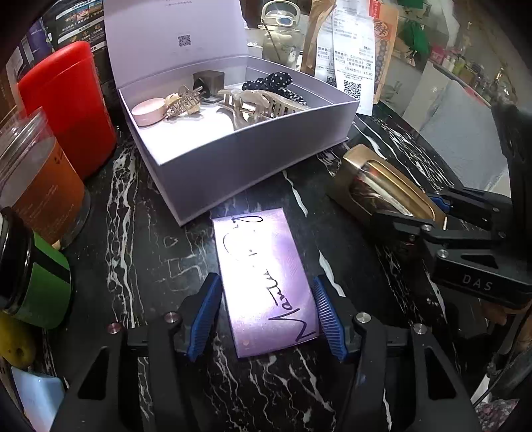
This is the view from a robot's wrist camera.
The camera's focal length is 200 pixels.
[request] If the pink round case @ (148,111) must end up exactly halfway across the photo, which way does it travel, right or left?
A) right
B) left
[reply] A
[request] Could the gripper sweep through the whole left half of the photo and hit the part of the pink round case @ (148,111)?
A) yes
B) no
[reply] A
